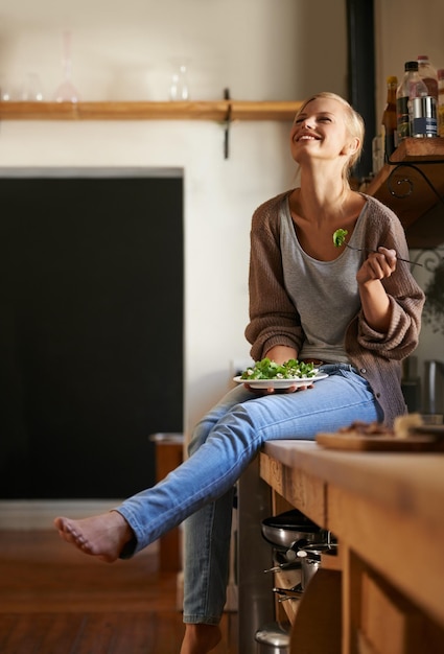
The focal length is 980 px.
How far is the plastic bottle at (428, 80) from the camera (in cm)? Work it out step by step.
Edge pixels: (418, 56), (437, 99)
Actual size ≈ 13.2 cm
Size in the image = sqrt((437 - 418)^2 + (99 - 56)^2) = 47 px
Depth = focal length * actual size / size in the image = 980 * 13.2 / 47 = 275.2 cm
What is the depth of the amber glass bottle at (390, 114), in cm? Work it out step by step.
Edge pixels: (389, 76), (388, 161)
Actual size ≈ 26.1 cm
Size in the image = sqrt((389 - 388)^2 + (161 - 76)^2) = 85 px
Depth = focal length * actual size / size in the image = 980 * 26.1 / 85 = 300.9 cm
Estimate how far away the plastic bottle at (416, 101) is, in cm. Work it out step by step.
Edge pixels: (413, 61), (416, 135)
Actual size ≈ 20.1 cm
Size in the image = sqrt((416 - 413)^2 + (135 - 61)^2) = 74 px
Depth = focal length * actual size / size in the image = 980 * 20.1 / 74 = 266.2 cm
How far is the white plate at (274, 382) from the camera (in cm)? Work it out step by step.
Edge pixels: (233, 380), (328, 376)
Actual size ≈ 20.4 cm
Size in the image = sqrt((328 - 233)^2 + (380 - 376)^2) = 95 px
Depth = focal length * actual size / size in the image = 980 * 20.4 / 95 = 210.4 cm
